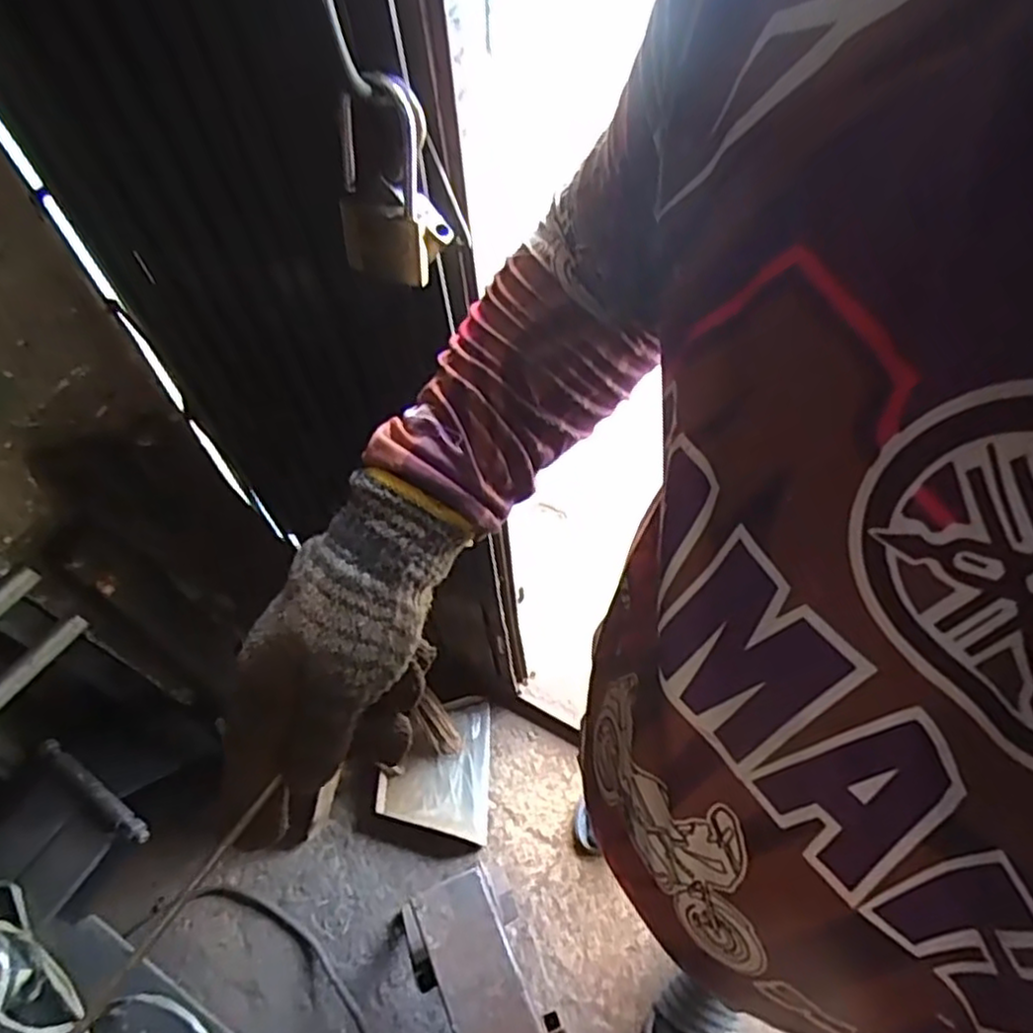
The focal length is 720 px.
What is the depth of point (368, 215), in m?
0.408
